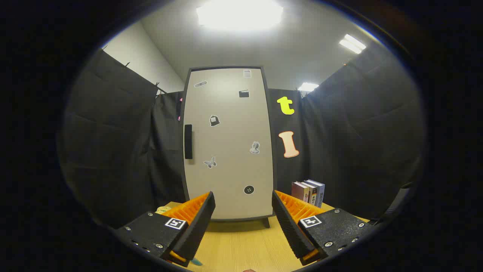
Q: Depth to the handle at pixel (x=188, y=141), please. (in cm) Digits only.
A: 43.0
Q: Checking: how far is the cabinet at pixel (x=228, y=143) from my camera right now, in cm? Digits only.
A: 46.0
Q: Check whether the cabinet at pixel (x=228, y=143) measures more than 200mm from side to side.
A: Yes.
